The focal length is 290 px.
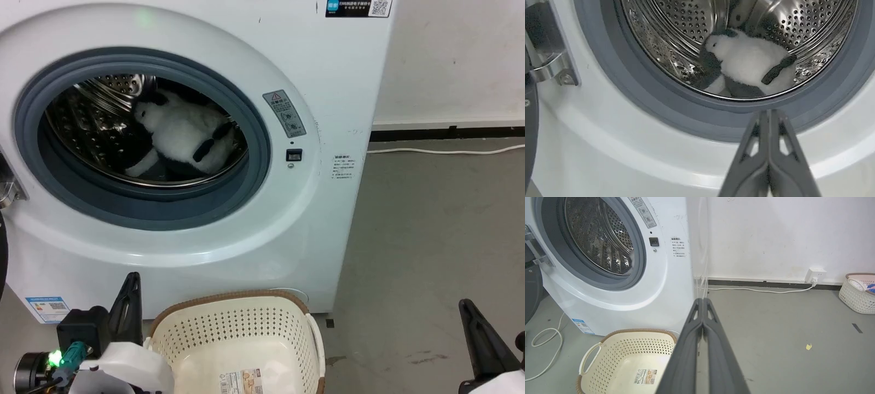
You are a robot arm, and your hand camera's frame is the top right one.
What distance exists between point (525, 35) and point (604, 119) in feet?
0.42

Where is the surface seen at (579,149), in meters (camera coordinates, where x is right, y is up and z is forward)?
(-0.154, -0.068, 0.422)

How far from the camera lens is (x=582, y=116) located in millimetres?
413

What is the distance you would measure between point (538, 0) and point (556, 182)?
26.8 cm

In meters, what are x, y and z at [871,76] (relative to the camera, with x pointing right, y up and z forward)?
(0.205, 0.027, 0.312)

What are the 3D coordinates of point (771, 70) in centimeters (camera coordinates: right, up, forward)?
(13.4, 5.3, 53.9)

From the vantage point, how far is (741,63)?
0.57 metres

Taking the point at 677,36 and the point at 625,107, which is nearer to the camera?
the point at 625,107

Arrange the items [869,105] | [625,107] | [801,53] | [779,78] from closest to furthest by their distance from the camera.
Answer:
[869,105] → [625,107] → [779,78] → [801,53]

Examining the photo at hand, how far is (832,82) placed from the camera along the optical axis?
0.34 meters

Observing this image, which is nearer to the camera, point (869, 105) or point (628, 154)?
point (869, 105)

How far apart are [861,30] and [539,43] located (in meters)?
0.36

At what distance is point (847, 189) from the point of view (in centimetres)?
39.2

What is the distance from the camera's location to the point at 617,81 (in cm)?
37.3

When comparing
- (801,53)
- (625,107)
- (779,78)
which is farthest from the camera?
(801,53)

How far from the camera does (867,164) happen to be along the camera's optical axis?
0.36 m

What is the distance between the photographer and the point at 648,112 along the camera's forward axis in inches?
15.44

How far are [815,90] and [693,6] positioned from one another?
0.43 m

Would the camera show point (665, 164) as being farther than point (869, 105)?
Yes

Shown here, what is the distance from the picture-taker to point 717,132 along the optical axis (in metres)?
0.40

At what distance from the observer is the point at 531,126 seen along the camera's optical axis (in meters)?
0.34

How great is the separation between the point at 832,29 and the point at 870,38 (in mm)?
401

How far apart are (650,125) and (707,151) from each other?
0.279ft
